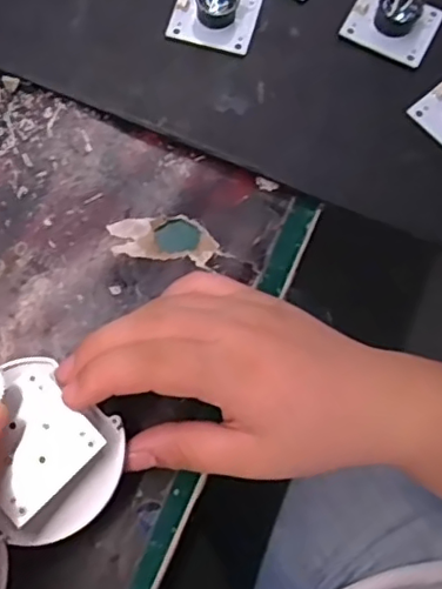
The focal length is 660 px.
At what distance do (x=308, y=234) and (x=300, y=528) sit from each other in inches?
9.85

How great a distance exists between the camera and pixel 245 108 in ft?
1.09

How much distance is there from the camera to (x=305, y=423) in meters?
0.26

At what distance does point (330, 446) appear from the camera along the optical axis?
0.867 feet

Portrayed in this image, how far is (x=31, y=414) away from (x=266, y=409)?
9.0 cm

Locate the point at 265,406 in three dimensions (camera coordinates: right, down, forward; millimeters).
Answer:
(16, 41, 254)

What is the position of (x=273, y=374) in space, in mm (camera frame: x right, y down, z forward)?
(19, 29, 255)

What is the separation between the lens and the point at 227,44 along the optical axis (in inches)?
13.49

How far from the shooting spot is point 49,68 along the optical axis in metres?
0.33

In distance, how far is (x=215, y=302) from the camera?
282mm

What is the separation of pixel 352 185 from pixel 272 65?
7.8cm

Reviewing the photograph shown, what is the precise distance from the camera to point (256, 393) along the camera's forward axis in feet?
0.83

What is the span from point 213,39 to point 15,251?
0.501ft

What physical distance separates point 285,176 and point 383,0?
114 millimetres

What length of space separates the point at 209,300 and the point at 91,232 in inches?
2.96

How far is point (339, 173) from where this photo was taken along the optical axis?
329 millimetres

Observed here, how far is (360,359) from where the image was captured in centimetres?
29.1

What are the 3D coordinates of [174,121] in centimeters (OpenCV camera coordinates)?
(-2.4, -8.8, 32.8)
